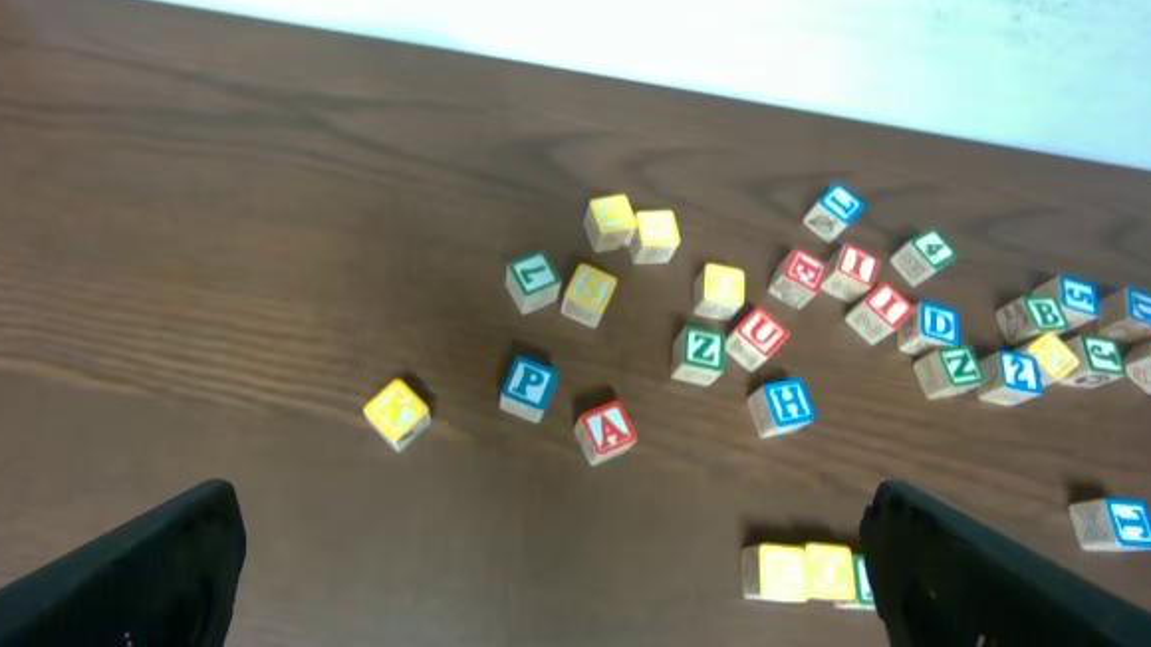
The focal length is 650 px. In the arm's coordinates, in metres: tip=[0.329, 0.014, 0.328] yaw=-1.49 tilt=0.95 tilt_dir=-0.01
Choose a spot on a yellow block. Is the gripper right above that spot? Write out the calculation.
Yellow block: pixel (828, 558)
Where the gripper would land: (474, 604)
Offset right in the picture ≈ 0.215 m
Offset up in the picture ≈ 0.027 m
Picture right, in the arm's axes = (cos(yaw), sin(yaw)) = (cos(-1.49), sin(-1.49)) = (0.081, -0.997)
Picture up, in the arm's axes = (-sin(yaw), cos(yaw)) = (0.997, 0.081)
Move = offset right × picture right + offset up × picture up = 0.215 × (0.081, -0.997) + 0.027 × (0.997, 0.081) = (0.044, -0.212) m
Target = tip + move = (0.329, 0.014) + (0.044, -0.212) = (0.373, -0.198) m
Length of the move = √(0.044² + (-0.212)²) = 0.217 m
Lined up (within 0.02 m)? 0.217 ≥ 0.02, so no
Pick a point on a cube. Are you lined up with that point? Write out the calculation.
Cube: pixel (528, 388)
Where the gripper would land: (474, 604)
Offset right in the picture ≈ 0.027 m
Offset up in the picture ≈ 0.128 m
Picture right, in the arm's axes = (cos(yaw), sin(yaw)) = (cos(-1.49), sin(-1.49)) = (0.081, -0.997)
Picture up, in the arm's axes = (-sin(yaw), cos(yaw)) = (0.997, 0.081)
Move = offset right × picture right + offset up × picture up = 0.027 × (0.081, -0.997) + 0.128 × (0.997, 0.081) = (0.130, -0.017) m
Target = tip + move = (0.329, 0.014) + (0.130, -0.017) = (0.459, -0.003) m
Length of the move = √(0.130² + (-0.017)²) = 0.131 m
Lined up (within 0.02 m)? 0.131 ≥ 0.02, so no
